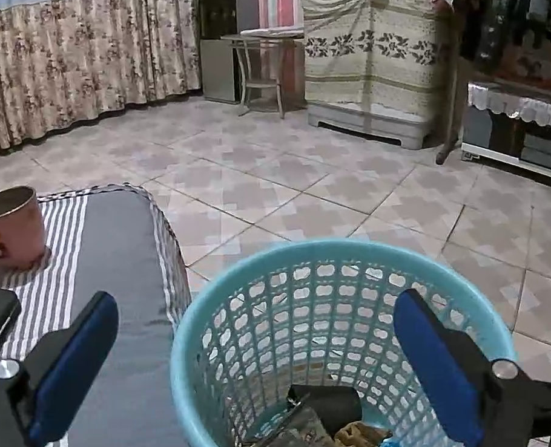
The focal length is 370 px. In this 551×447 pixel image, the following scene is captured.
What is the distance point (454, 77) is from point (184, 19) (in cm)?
207.2

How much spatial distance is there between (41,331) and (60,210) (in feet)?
0.69

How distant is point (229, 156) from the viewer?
1823 millimetres

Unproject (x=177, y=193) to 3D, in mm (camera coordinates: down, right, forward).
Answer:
(-122, -402, 1501)

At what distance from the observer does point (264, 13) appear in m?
2.53

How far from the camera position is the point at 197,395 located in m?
0.22

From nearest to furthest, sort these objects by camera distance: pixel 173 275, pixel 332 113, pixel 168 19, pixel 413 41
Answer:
1. pixel 173 275
2. pixel 413 41
3. pixel 332 113
4. pixel 168 19

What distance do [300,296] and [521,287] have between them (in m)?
0.95

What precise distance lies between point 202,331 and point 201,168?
151.2 cm

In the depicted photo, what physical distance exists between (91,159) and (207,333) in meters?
1.86

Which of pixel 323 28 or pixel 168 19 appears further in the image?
pixel 168 19

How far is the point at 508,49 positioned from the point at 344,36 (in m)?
0.96

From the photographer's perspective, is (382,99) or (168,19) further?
(168,19)

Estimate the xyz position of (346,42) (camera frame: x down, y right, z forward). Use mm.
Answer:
(-957, 389, 1800)

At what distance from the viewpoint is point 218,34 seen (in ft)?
8.34

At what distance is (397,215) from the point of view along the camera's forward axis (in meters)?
1.34

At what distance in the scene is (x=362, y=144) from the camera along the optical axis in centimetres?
194.2

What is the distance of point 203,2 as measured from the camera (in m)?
2.46

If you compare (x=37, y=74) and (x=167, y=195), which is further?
(x=37, y=74)

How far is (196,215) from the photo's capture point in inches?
53.30

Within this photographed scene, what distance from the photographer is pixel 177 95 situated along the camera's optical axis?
116.78 inches

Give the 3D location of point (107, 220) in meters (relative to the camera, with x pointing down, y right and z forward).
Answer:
(-0.001, -0.200, 0.414)

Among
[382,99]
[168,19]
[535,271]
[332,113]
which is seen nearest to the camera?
[535,271]
